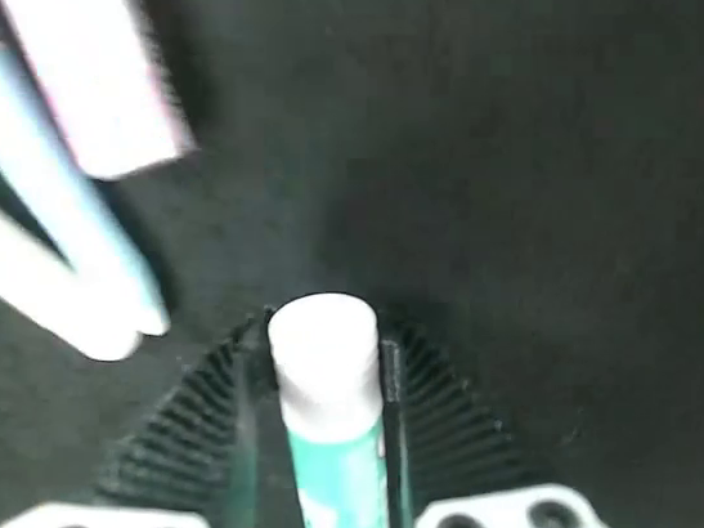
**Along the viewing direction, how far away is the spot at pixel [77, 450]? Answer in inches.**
approx. 6.0 in

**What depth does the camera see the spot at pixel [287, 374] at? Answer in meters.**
approx. 0.117 m

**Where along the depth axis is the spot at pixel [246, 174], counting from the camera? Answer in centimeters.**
approx. 13.1 cm

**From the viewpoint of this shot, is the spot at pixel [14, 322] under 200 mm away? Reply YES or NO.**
YES

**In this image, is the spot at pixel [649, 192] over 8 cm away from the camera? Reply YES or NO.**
YES

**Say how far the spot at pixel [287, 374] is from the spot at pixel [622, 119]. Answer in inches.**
approx. 3.6 in

